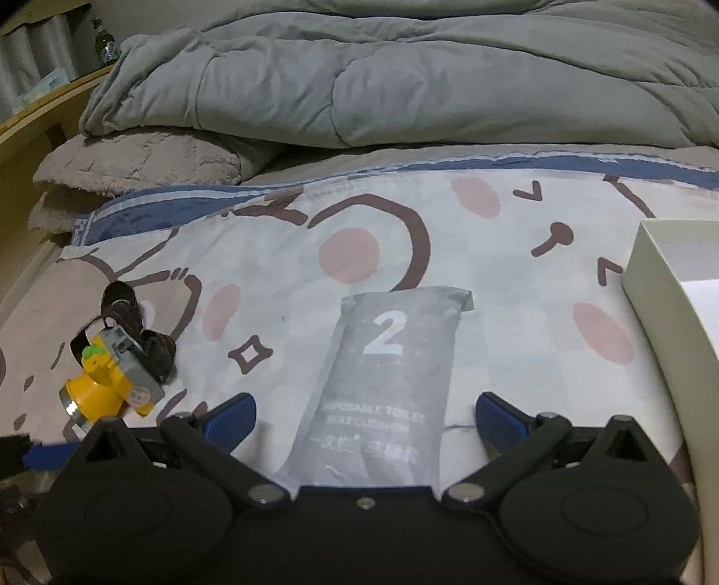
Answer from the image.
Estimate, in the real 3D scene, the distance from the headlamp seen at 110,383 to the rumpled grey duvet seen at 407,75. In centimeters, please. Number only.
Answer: 45.9
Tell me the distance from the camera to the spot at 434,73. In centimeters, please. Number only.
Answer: 37.0
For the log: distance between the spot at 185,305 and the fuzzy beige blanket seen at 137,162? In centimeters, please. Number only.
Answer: 28.2
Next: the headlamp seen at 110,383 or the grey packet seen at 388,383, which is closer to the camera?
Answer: grey packet
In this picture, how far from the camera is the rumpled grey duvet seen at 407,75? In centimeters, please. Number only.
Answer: 37.7
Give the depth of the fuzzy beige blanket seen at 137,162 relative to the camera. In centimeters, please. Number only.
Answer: 37.6
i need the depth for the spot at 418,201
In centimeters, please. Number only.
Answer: 23.8
